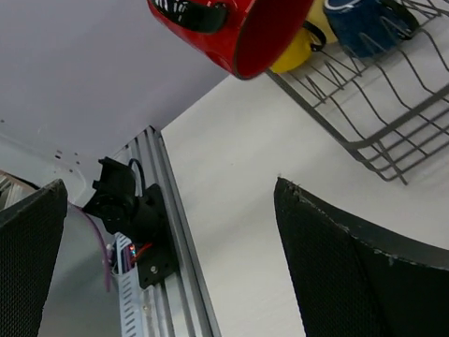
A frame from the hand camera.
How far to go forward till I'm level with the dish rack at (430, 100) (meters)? 0.146 m
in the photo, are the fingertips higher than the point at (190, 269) yes
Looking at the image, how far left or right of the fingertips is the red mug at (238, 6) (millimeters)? 36 mm to the right
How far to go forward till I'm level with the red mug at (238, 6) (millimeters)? 95 mm
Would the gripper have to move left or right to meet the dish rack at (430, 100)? right
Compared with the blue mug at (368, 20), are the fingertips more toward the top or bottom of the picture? bottom
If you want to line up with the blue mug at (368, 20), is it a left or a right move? right
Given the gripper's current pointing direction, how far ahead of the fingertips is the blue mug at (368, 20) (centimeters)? 34.3 cm
